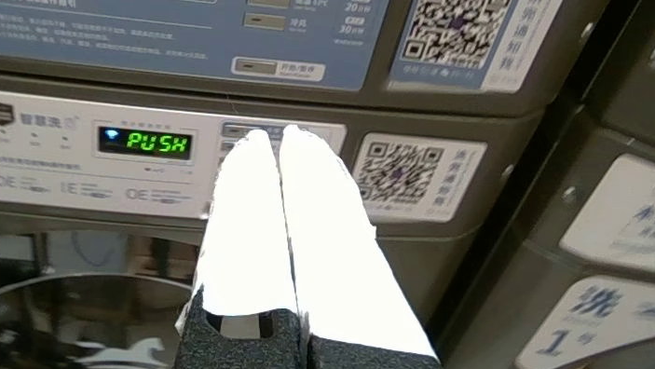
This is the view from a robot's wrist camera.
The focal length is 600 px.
Report the depth value at the spot at x=362, y=23.
Options: 64.7 cm | 103.0 cm | 40.6 cm
40.6 cm

Report the depth value at the spot at x=29, y=40.
Options: 37.2 cm | 63.6 cm | 21.7 cm
37.2 cm

Report the depth value at the spot at x=383, y=113.
Options: 46.2 cm | 113.7 cm | 72.5 cm | 178.4 cm
46.2 cm

Report the depth value at the spot at x=112, y=293.
Options: 37.8 cm | 56.8 cm
56.8 cm

Report the depth value at the spot at x=163, y=361.
Options: 33.9 cm | 65.1 cm
65.1 cm

Report the depth value at the spot at x=507, y=303.
Options: 138.5 cm | 64.5 cm
64.5 cm

What is the depth value of the spot at x=312, y=35?
Options: 12.1 cm | 40.4 cm | 22.1 cm | 74.0 cm
40.4 cm

Compute the norm of the vector from the spot at x=112, y=293 to the spot at x=383, y=113.
Options: 18.3 cm | 31.4 cm
31.4 cm

